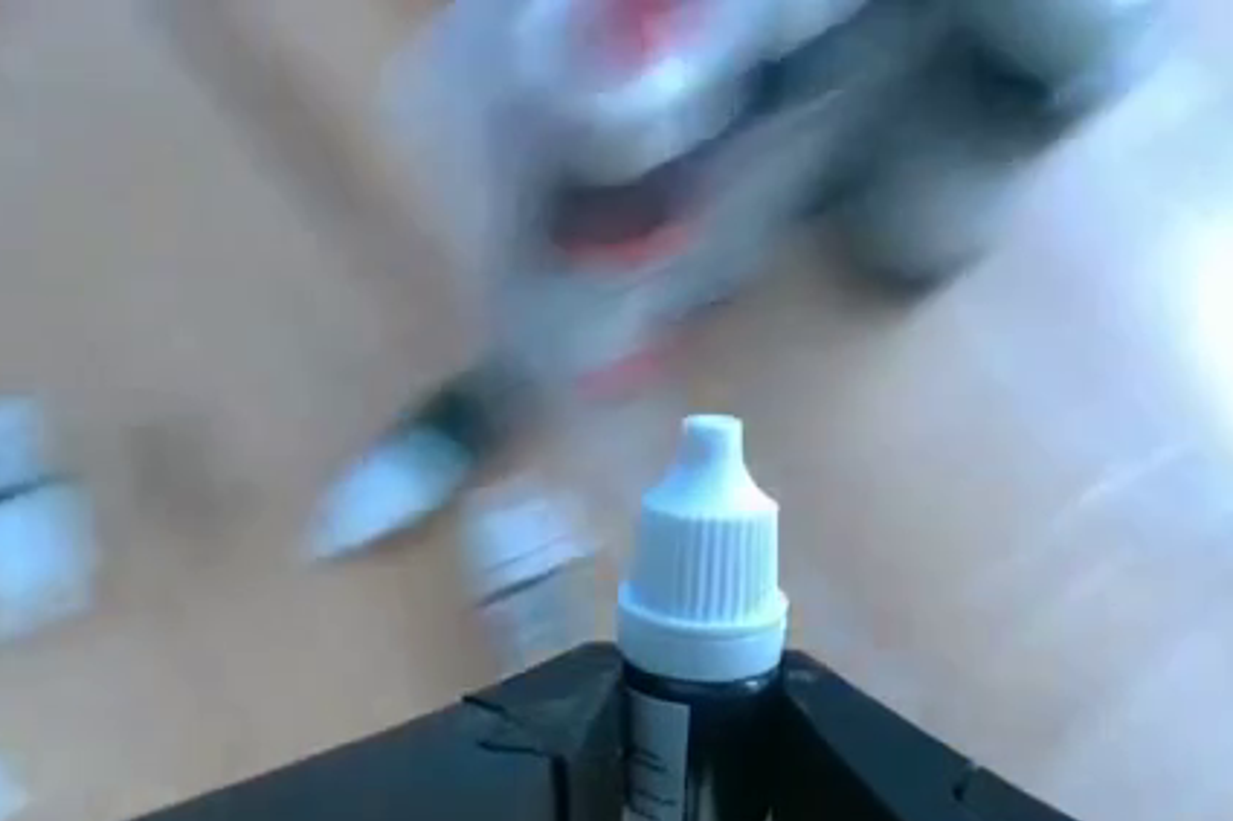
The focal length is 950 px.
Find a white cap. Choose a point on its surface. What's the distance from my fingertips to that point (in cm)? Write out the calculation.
Where the fingertips would meet: at (702, 685), depth ≈ 10.9 cm
White cap: at (700, 590), depth ≈ 8.9 cm
Forward = object depth - fingertip depth = 8.9 - 10.9 = -2.0 cm
Right of the fingertips ≈ -0.2 cm
Down from the fingertips ≈ -1.2 cm
Total distance = sqrt(forward^2 + right^2 + down^2) = sqrt((-2.0)^2 + (-0.2)^2 + (-1.2)^2) = 2.3 cm
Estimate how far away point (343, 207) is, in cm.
23.6
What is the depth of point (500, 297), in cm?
23.5
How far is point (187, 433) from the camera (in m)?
0.21
